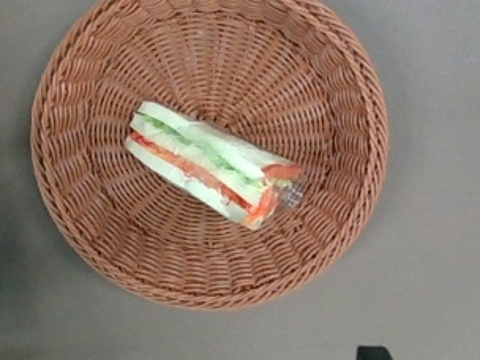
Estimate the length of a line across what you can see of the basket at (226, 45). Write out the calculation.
True size: about 29.0 cm
Edges: (32, 137), (387, 137)
Size in the image = 387 - 32 = 355 px
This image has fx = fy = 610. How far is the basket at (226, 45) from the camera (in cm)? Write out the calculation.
Depth = focal length * true size / size in the image = 610 * 29.0 / 355 = 49.8 cm
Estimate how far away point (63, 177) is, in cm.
52.3
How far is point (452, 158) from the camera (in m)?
0.563
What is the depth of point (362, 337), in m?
0.615
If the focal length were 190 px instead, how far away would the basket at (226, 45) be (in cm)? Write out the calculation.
Depth = focal length * true size / size in the image = 190 * 29.0 / 355 = 15.5 cm
